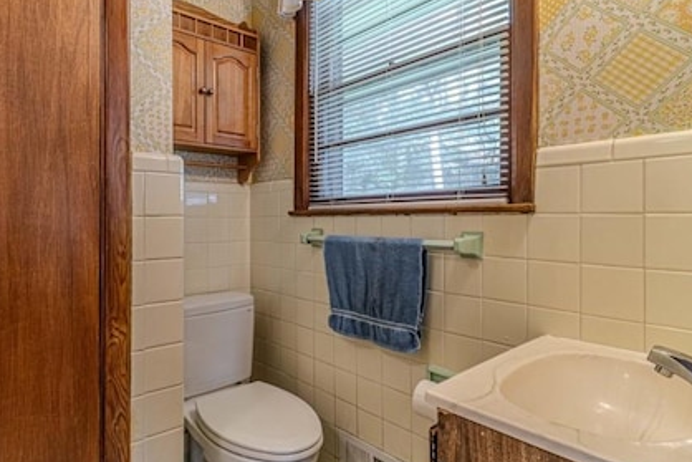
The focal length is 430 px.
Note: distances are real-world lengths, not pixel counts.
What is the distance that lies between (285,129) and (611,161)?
4.11ft

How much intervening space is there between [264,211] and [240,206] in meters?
0.13

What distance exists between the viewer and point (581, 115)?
3.80 feet

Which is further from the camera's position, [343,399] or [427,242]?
[343,399]

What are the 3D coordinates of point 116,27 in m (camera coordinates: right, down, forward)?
(-0.56, -0.49, 0.96)

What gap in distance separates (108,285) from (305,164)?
1059 mm

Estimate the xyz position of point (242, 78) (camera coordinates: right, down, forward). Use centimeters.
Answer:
(-49, -71, 192)

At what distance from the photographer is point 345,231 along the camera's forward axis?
1.70 metres

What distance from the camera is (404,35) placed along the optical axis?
158 centimetres

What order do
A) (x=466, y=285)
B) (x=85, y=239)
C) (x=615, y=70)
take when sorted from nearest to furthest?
(x=85, y=239) < (x=615, y=70) < (x=466, y=285)

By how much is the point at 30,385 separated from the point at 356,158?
1301mm

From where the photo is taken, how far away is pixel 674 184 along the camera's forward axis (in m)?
1.04

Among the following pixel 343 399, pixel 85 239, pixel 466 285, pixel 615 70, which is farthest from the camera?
pixel 343 399

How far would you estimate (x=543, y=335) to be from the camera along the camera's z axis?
1218mm

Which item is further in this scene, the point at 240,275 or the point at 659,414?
the point at 240,275

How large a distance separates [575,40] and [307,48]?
106cm

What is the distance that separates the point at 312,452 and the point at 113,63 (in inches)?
49.7

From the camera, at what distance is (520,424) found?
0.71m

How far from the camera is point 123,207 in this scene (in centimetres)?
97

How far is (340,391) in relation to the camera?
1720 mm

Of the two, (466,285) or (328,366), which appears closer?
(466,285)

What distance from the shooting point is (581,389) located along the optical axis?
1046 millimetres

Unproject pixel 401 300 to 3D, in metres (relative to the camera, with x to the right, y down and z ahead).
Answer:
(0.17, 0.23, 1.46)
